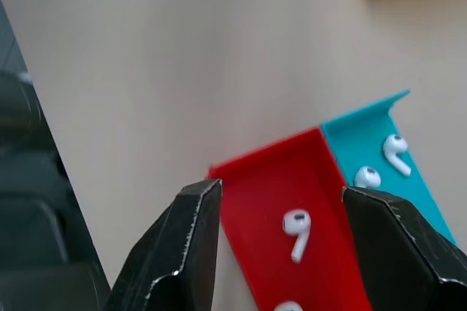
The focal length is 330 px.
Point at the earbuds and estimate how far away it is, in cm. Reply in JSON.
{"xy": [298, 231], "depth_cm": 19.5}
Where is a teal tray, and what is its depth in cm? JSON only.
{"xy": [397, 181], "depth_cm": 21.3}
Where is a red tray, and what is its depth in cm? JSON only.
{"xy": [298, 190], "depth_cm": 20.3}
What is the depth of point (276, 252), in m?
0.194
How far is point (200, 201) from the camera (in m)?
0.076
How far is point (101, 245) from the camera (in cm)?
17.9
